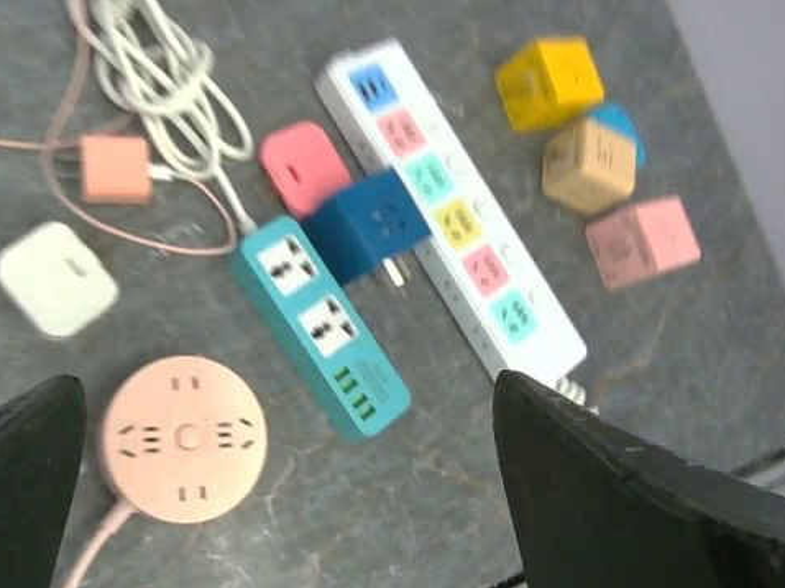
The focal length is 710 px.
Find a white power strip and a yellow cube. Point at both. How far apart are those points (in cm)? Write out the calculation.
White power strip: at (475, 258), depth ≈ 54.8 cm
Yellow cube: at (547, 78), depth ≈ 59.7 cm
Offset across the image ≈ 17.2 cm
Depth offset = 59.7 − 54.8 = 4.9 cm
Straight-line distance = √(offset across the image² + depth offset²) = √(17.2² + 4.9²) = 17.9 cm
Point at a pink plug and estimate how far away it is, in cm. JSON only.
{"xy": [301, 160], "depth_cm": 52.7}
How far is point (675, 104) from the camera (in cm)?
75.1
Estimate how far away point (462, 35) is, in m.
0.651
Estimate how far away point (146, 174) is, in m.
0.465
